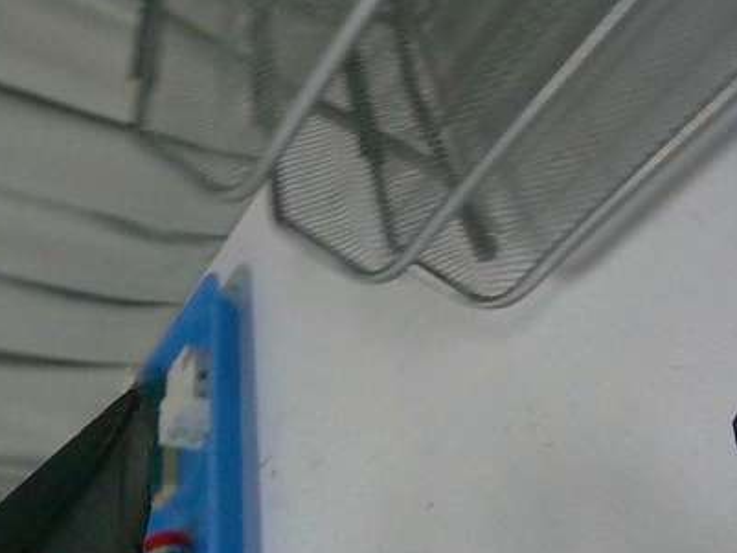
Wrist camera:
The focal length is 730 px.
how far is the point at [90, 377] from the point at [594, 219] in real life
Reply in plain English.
They're about 65.1 centimetres apart.
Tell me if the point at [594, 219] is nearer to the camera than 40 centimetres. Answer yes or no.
yes
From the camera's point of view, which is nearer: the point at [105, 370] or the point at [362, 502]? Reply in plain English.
the point at [362, 502]
